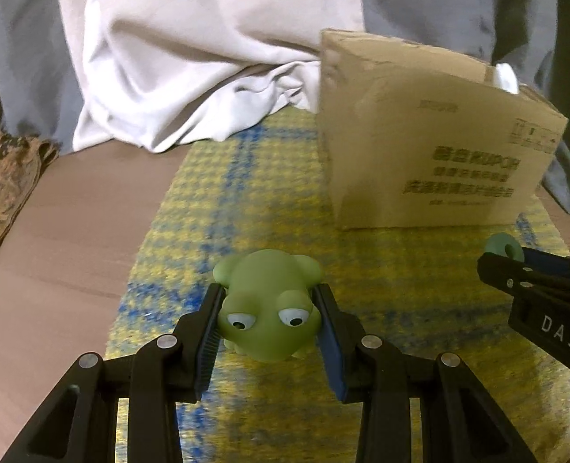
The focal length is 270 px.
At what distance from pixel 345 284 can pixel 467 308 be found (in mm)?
112

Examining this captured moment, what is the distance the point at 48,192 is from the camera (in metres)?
0.310

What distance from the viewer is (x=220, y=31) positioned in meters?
0.276

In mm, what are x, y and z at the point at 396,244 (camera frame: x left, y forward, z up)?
(-101, 232, -12)

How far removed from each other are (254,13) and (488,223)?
0.390 meters

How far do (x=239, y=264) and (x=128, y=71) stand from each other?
1.043 feet

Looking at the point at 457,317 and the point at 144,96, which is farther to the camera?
the point at 144,96

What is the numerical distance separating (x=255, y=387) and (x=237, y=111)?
1.091 feet

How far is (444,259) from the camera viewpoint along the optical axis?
0.220 m

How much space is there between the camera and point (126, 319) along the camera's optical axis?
0.604 ft

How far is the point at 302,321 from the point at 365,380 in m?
0.030

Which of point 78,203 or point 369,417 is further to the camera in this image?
point 78,203

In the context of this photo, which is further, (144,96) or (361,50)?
(144,96)

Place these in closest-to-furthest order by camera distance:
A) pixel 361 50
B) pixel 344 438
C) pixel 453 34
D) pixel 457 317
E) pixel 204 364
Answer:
1. pixel 204 364
2. pixel 344 438
3. pixel 457 317
4. pixel 361 50
5. pixel 453 34

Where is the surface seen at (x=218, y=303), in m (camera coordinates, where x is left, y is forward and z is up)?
(0.025, 0.099, -0.027)

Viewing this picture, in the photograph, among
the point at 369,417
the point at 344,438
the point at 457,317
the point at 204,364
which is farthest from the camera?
the point at 457,317

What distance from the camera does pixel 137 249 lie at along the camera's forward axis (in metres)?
0.235

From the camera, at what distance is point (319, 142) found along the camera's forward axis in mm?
311

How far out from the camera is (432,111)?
0.148 metres

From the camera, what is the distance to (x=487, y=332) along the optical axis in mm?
168

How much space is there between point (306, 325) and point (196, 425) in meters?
0.122

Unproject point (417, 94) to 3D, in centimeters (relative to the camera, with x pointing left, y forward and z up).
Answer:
(-8.4, 14.0, 8.4)

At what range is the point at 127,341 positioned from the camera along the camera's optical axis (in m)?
0.172
